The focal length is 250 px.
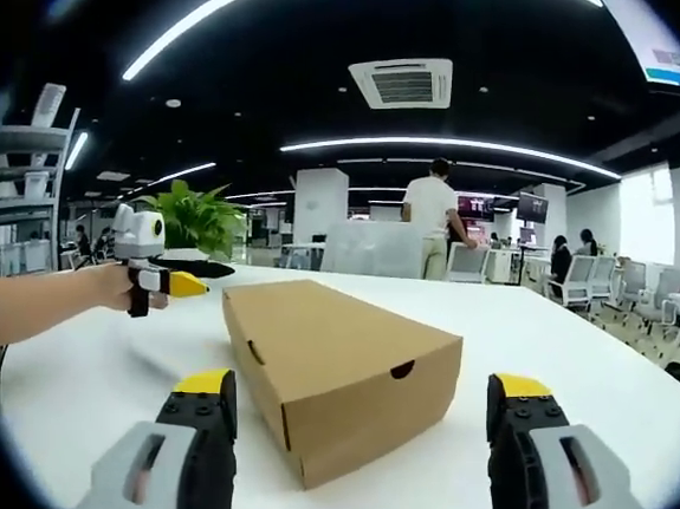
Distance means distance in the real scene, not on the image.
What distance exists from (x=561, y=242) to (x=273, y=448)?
341.0 cm

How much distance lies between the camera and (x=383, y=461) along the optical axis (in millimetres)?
146

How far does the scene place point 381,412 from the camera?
14.2 centimetres

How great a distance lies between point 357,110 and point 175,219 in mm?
3025

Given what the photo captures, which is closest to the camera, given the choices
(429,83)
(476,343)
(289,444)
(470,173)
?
(289,444)

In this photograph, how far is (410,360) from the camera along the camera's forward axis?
6.02 inches

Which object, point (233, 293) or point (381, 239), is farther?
point (381, 239)

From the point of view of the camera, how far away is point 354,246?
115.2 cm

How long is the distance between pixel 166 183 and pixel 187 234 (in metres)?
5.714

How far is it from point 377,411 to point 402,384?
2.6 cm

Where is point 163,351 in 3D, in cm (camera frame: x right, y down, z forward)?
(-27.4, 14.4, 29.0)

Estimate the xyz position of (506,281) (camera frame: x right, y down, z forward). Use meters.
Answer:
(3.611, 0.562, 4.506)

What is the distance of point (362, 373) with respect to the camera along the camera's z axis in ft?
0.446

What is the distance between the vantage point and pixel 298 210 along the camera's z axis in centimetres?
508.6

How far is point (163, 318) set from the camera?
1.367 feet

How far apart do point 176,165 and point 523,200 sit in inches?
248.77

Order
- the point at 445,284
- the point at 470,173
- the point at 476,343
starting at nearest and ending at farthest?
the point at 476,343, the point at 445,284, the point at 470,173

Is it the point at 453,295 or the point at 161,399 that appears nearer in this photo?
the point at 161,399

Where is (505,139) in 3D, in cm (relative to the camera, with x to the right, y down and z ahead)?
(254.5, -183.6, 294.5)

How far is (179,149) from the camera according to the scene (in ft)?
11.993

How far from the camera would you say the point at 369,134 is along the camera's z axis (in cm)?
359.1

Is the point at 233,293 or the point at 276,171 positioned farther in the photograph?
the point at 276,171

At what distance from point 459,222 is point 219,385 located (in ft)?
7.559
